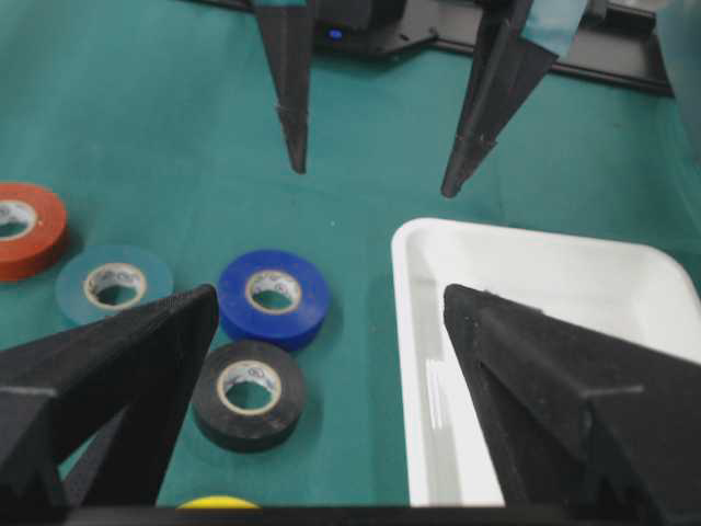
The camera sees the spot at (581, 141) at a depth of 66 cm.
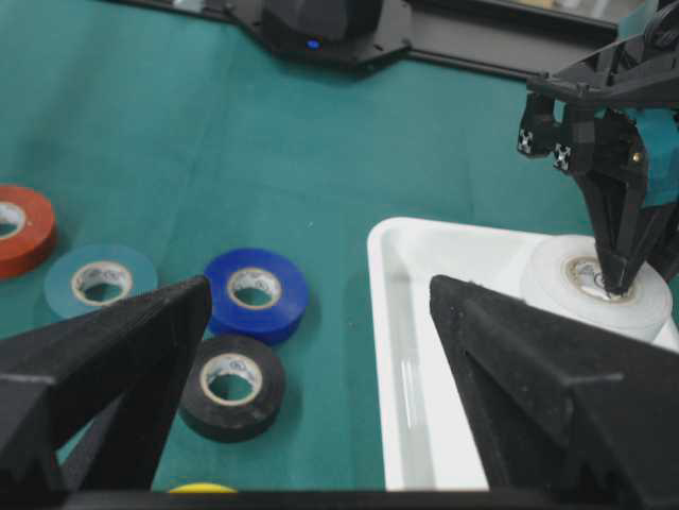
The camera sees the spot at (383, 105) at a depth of 66 cm.
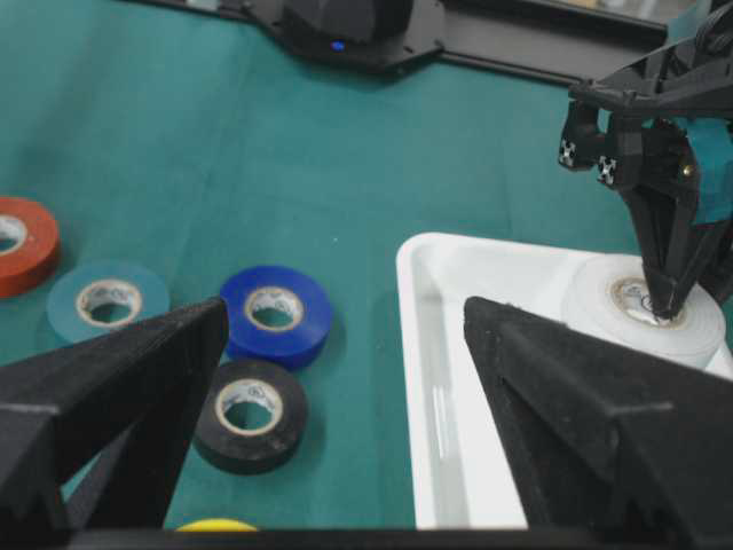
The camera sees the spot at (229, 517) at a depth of 38 cm.
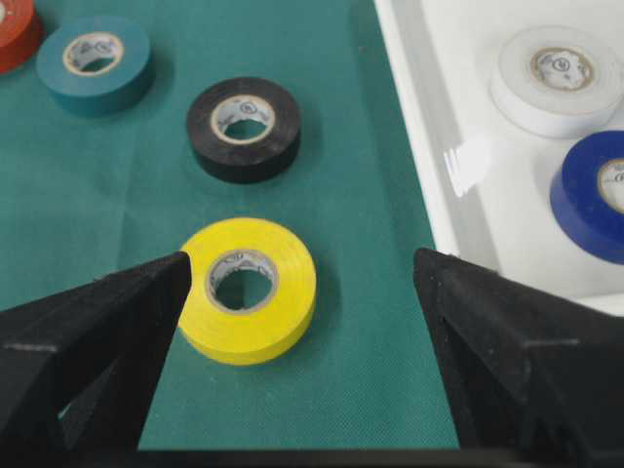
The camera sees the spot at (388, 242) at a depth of 36 cm.
